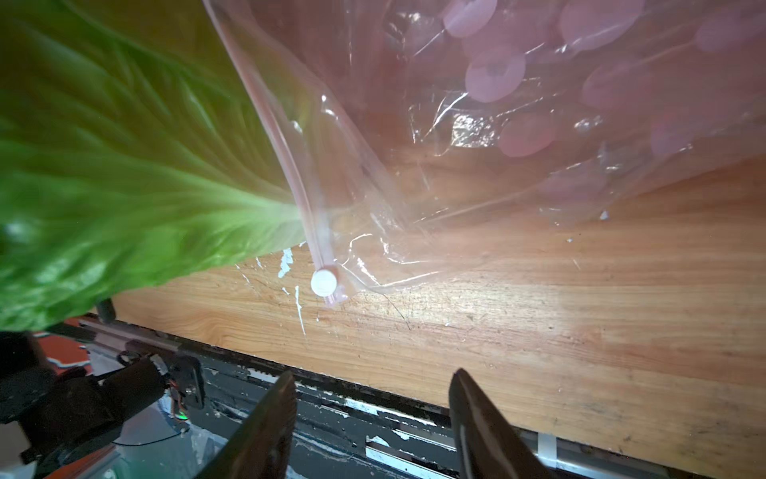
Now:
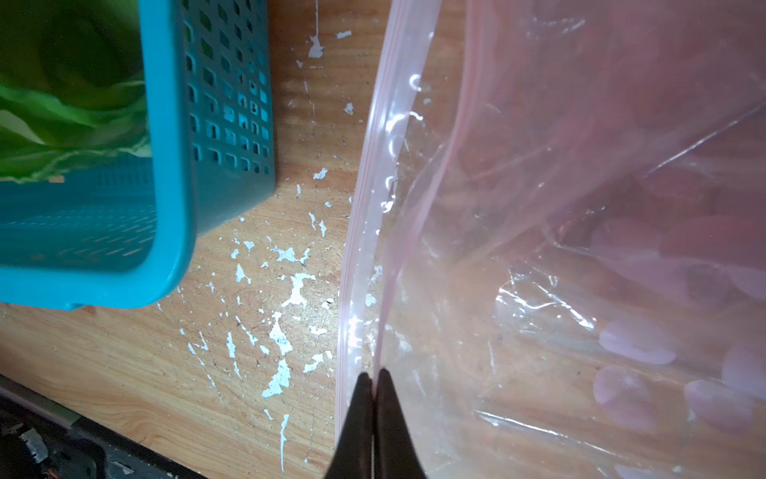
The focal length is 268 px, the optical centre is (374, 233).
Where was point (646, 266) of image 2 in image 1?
[509, 30]
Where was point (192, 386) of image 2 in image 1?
[236, 287]
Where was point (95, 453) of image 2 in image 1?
[193, 362]
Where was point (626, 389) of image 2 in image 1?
[527, 151]
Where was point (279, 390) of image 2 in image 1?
[288, 268]
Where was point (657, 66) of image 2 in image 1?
out of view
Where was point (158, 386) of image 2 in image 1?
[217, 296]
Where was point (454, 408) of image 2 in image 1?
[402, 229]
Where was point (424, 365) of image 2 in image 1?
[373, 202]
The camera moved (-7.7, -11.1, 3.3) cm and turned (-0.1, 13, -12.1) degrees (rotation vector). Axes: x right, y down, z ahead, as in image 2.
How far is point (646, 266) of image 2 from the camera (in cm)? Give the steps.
Same point in image 1: (509, 30)
Lens distortion: small, but non-square pixels can throw off triangulation
Depth by eye: about 13.8 cm
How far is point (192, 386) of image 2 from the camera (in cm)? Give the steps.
Same point in image 1: (236, 287)
Lens distortion: small, but non-square pixels can throw off triangulation
Depth by eye: about 24.0 cm
